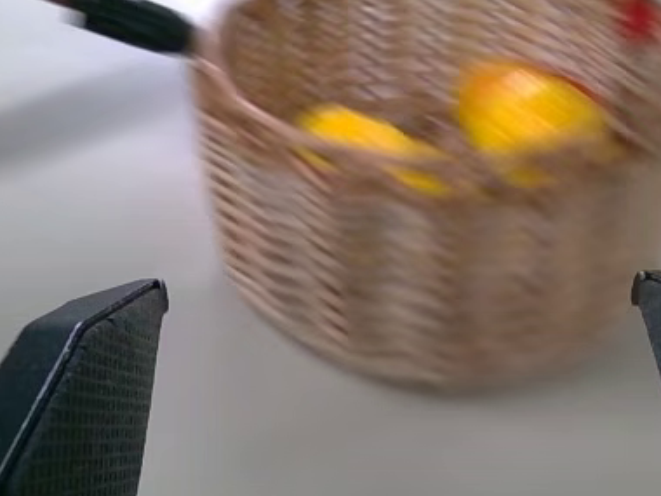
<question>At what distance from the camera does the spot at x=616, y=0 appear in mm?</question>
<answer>292</answer>
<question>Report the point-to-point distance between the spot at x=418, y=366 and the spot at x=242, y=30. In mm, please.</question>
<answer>166</answer>
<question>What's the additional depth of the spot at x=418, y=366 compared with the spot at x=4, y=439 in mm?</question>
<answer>187</answer>
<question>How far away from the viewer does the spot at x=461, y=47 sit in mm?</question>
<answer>362</answer>
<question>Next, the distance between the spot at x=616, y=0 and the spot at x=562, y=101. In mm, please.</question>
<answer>61</answer>
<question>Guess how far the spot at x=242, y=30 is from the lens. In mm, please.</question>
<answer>305</answer>
